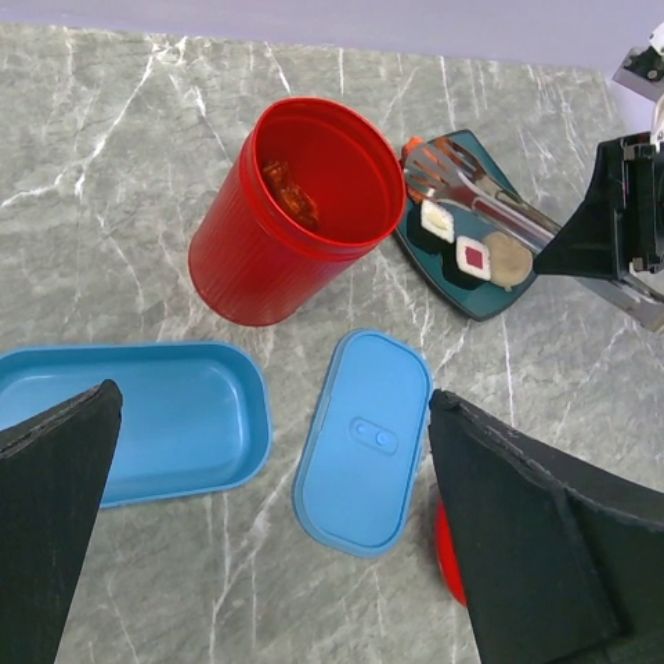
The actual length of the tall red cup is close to 17.8 cm.
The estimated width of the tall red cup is 9.6 cm.
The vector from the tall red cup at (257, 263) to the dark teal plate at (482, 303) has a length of 27.7 cm.
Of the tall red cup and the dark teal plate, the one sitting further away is the dark teal plate.
